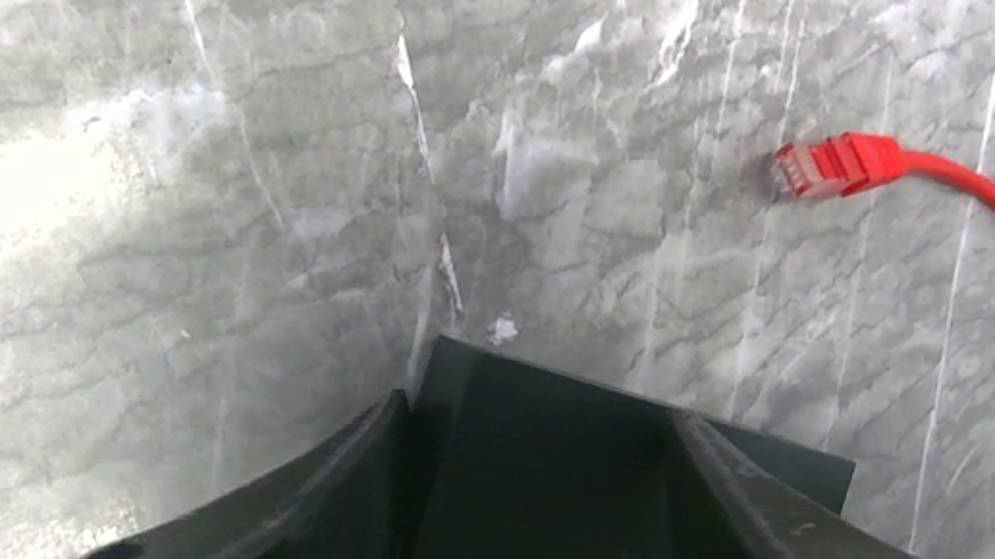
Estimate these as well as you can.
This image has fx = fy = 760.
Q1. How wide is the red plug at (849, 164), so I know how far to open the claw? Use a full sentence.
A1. The true width of the red plug at (849, 164) is 1.6 cm.

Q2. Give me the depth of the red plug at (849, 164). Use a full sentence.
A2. Seen from the camera, the red plug at (849, 164) lies at a depth of 18.4 cm.

